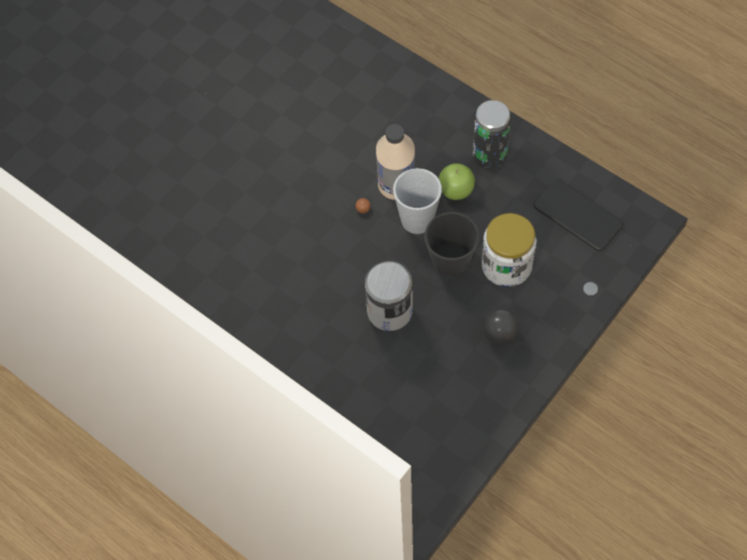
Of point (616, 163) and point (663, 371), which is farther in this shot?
point (616, 163)

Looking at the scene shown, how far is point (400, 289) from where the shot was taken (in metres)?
2.046

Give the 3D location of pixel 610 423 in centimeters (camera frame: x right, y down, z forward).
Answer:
(51.3, 31.0, 283.5)

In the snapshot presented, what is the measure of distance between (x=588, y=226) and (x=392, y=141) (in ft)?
1.205

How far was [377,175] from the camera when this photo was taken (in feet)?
7.315

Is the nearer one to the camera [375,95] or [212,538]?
[375,95]

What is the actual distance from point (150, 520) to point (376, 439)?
35.45 inches

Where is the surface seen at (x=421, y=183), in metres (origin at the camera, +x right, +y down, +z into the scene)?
(0.080, -0.161, 2.183)

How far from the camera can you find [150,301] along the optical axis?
1.583 meters

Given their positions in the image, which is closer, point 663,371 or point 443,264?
point 443,264

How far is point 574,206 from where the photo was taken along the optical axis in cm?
222.1

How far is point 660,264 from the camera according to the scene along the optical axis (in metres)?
3.007

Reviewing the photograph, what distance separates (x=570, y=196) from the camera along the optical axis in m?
2.230

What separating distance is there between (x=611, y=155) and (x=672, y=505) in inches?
34.31

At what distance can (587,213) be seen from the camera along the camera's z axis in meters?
2.214

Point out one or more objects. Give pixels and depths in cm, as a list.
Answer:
- jar (491, 133): 217.2 cm

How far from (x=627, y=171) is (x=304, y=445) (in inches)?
67.58

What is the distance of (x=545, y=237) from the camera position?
220.5 cm
